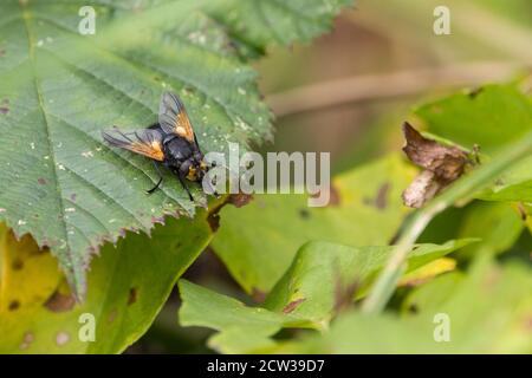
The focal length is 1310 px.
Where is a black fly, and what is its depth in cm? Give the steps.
Location: (167, 143)
Edge pixels: (115, 129), (206, 170)
Size in the image = √((206 - 115)² + (170 - 129)²) = 100 px
Actual size ≈ 1.3 cm
Depth = focal length × actual size / size in the image = 1310 × 1.3 / 100 = 17.0 cm
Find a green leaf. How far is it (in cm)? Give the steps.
Location: (296, 294)
Edge pixels: (185, 325), (471, 240)
Size in the image = √((471 - 185)² + (325 - 240)²) = 298 px
Actual size ≈ 3.5 cm
Depth = focal length × actual size / size in the image = 1310 × 3.5 / 298 = 15.4 cm
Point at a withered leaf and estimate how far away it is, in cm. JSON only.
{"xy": [432, 164], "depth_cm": 17.2}
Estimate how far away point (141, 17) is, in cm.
19.1
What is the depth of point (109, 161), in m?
0.168
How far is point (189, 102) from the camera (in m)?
0.179
